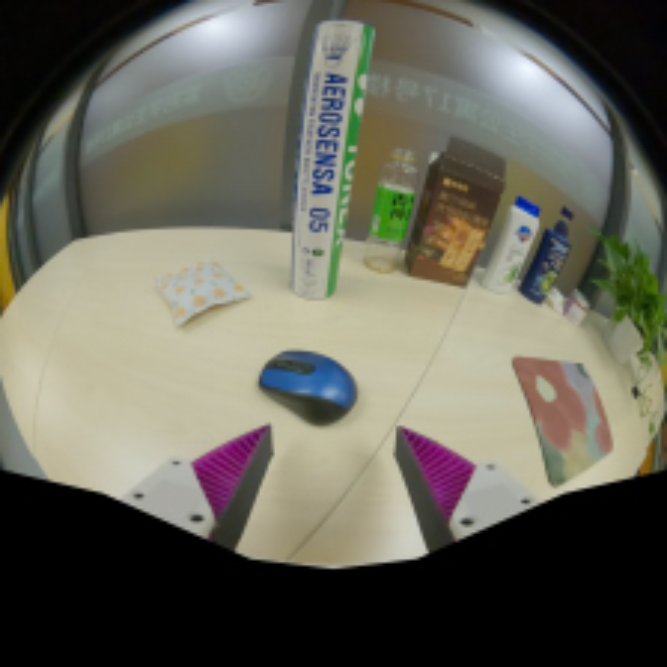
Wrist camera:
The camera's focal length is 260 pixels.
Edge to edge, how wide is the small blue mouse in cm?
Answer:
5.3 centimeters
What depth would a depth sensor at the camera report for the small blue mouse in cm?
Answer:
21.4 centimeters
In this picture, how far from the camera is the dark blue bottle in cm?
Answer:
42.6 centimeters
